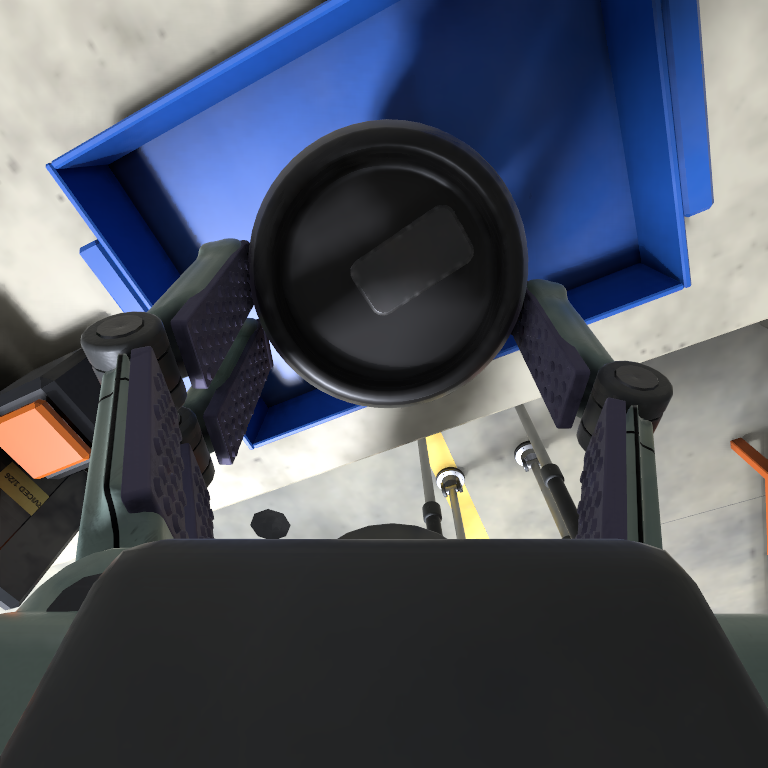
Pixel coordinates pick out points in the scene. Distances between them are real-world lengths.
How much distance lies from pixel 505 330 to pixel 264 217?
0.240 ft

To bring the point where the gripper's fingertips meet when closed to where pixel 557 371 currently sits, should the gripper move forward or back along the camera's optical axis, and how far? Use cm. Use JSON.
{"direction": "back", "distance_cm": 2.5}

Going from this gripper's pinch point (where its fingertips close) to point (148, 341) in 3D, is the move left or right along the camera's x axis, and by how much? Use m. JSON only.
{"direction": "left", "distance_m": 0.047}

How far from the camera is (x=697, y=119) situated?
0.22 meters

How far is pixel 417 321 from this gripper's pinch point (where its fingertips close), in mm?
10

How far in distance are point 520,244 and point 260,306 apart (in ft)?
0.24

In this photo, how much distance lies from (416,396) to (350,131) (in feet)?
0.24

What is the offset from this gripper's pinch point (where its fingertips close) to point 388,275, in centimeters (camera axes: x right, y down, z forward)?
(0.0, -1.5, -0.5)

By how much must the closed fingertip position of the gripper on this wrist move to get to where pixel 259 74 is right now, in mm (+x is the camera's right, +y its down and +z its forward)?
(-69, -152, 110)

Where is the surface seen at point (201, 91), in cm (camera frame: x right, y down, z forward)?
(-9.1, -14.6, 22.1)

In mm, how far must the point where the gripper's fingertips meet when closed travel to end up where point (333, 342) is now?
18

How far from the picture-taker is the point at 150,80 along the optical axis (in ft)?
0.84

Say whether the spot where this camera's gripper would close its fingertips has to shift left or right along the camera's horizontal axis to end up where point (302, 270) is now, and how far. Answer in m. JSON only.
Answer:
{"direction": "left", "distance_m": 0.025}

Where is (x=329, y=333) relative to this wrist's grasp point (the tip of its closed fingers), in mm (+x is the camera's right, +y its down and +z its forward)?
(-18, 1, 4)

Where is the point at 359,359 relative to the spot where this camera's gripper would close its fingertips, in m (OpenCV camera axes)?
(-0.009, 0.009, 0.006)

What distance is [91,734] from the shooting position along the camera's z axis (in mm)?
17

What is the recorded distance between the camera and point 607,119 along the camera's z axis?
0.858 ft

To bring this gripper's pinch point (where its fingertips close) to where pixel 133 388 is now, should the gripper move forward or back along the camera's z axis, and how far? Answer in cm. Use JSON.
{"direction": "back", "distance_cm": 5.8}

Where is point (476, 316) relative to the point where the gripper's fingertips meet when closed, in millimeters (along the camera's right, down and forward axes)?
(27, -4, 2)

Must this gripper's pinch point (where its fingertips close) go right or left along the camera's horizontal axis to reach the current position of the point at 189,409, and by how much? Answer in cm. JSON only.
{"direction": "left", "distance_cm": 4.9}
